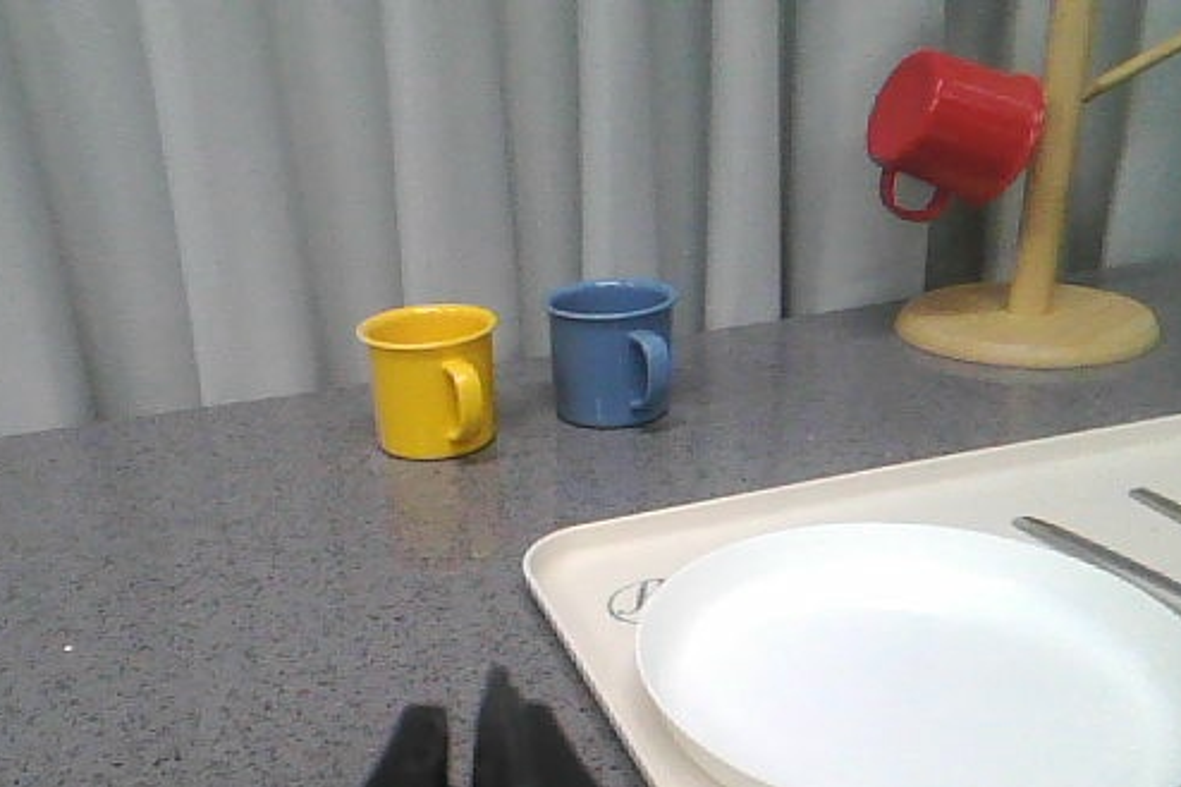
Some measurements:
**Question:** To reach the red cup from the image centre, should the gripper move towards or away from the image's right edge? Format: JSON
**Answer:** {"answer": "towards"}

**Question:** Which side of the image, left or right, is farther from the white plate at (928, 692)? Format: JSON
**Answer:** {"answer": "left"}

